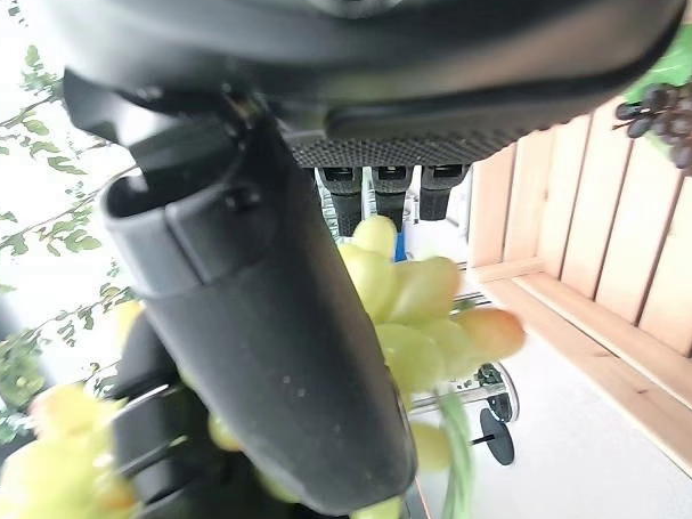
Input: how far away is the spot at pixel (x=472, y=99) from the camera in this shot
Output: ~2.1 in
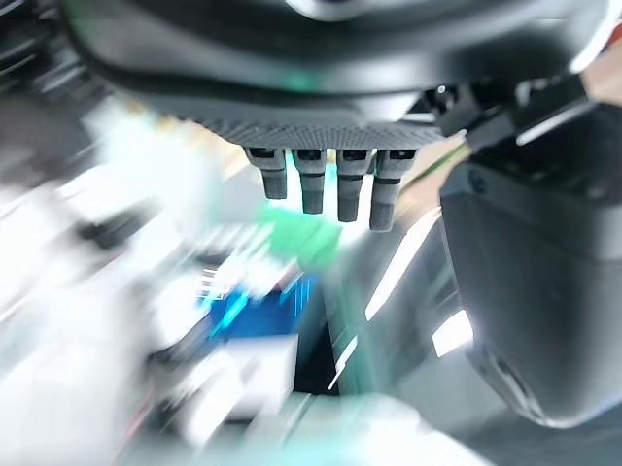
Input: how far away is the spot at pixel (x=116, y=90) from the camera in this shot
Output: ~2.1 in
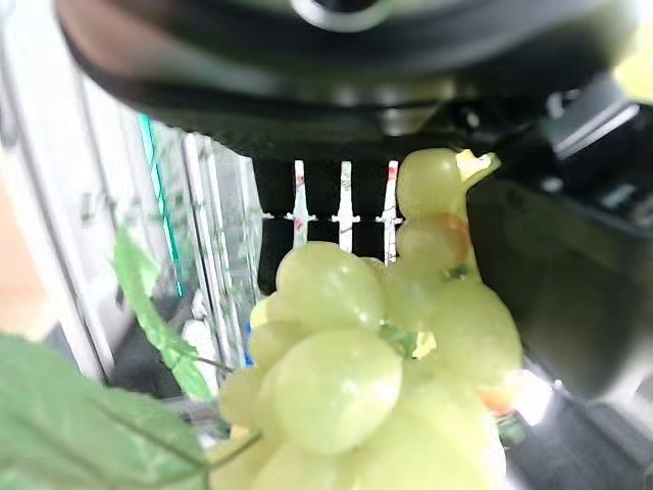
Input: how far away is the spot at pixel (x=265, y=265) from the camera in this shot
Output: ~5.1 in
